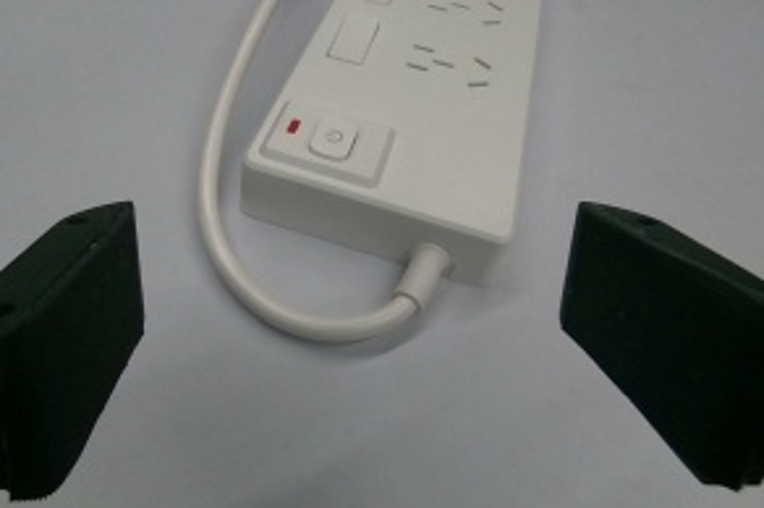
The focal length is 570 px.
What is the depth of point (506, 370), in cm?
16.7
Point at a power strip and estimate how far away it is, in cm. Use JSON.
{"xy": [388, 147], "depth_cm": 18.3}
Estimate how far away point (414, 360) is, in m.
0.167
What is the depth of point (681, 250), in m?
0.082
